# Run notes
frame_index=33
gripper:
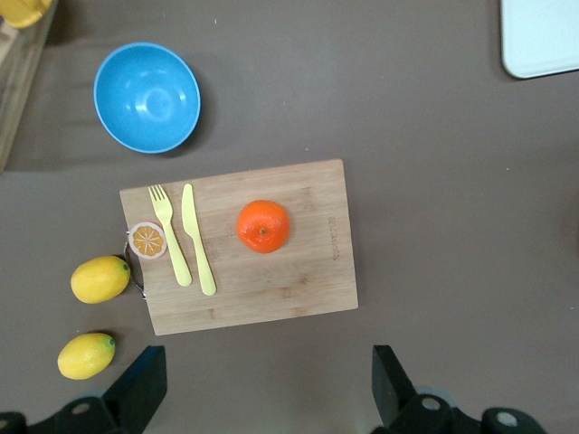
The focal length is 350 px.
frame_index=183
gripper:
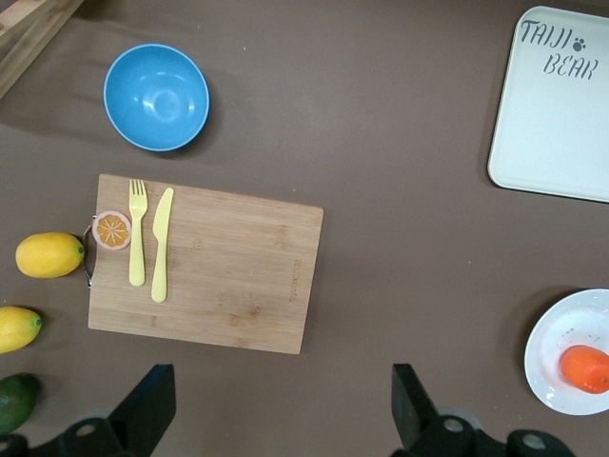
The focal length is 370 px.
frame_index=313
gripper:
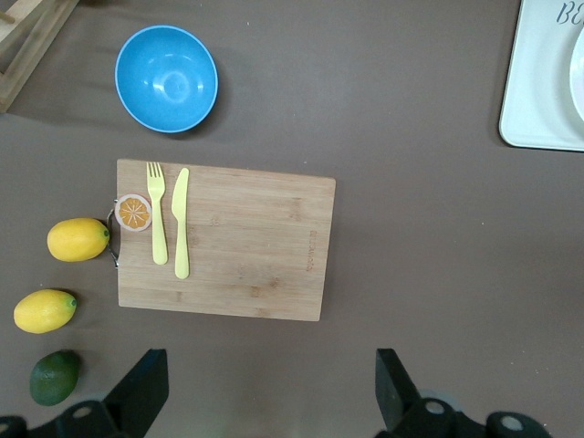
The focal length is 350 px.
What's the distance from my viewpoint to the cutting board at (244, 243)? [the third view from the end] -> Approximately 482 mm
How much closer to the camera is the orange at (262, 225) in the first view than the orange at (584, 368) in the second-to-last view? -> 122 mm
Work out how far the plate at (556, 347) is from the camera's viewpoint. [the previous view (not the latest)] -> Approximately 628 mm
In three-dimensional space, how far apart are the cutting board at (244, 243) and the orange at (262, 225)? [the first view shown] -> Approximately 38 mm
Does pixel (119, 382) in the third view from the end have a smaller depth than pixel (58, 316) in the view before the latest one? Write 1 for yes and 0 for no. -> 1
